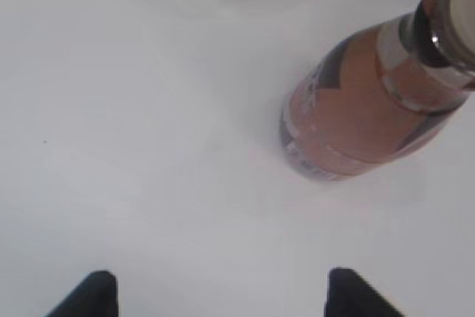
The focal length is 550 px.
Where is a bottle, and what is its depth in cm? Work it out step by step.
Position in the image: (382, 95)
Endpoints: (403, 16), (459, 107)
Span in pixels = √((459 − 403)² + (107 − 16)²) = 107 px
Physical span ≈ 3.7 cm
Depth = focal length × physical span / span in pixels = 550 × 3.7 / 107 = 19.0 cm
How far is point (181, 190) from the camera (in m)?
0.282
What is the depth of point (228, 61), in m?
0.298
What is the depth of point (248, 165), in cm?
29.0
